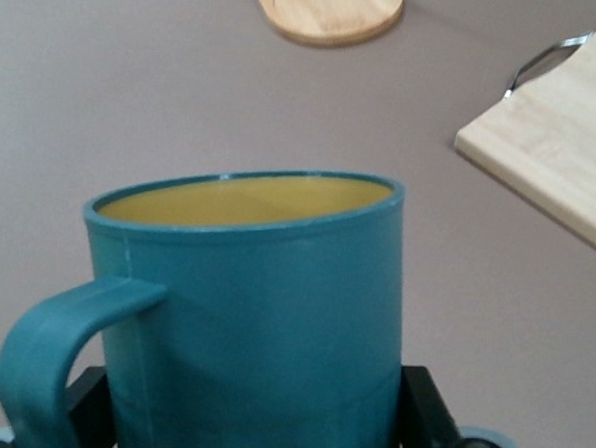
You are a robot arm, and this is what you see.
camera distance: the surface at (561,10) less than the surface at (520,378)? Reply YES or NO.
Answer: NO
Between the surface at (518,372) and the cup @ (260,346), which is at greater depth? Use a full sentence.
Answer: Between the surface at (518,372) and the cup @ (260,346), the more distant from the lens is the surface at (518,372).
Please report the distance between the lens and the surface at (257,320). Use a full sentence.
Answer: From the viewpoint of this photo, the surface at (257,320) is 105 mm away.
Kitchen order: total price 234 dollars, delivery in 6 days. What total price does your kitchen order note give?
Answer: 234 dollars
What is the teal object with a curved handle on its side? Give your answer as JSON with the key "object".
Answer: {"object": "mug"}
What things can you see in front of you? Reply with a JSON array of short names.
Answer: ["blue mug with yellow inside", "wooden board with metal handle", "rounded wooden object"]
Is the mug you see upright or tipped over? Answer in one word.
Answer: Upright
